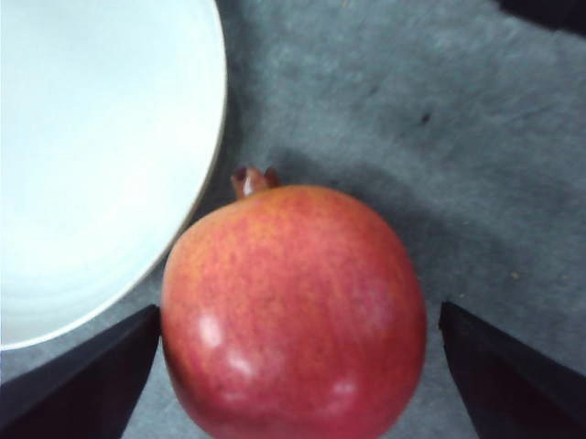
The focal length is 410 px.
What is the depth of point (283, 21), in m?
0.179
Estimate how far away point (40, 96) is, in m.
0.198
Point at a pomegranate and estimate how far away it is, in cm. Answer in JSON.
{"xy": [294, 311], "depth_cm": 9.2}
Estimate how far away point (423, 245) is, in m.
0.156
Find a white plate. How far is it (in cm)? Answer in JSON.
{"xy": [114, 82], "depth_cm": 19.1}
